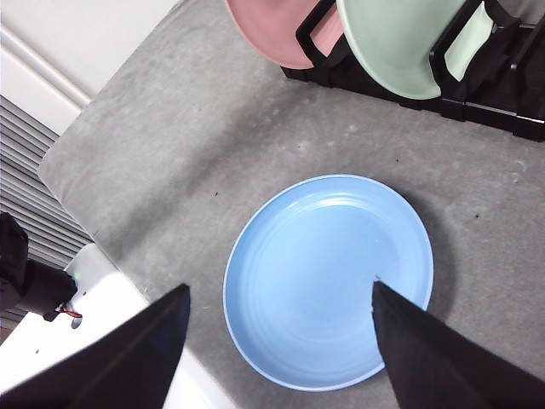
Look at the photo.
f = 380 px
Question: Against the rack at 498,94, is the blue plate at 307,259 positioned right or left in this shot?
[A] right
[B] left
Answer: [B]

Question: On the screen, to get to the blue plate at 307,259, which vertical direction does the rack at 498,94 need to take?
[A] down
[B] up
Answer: [A]

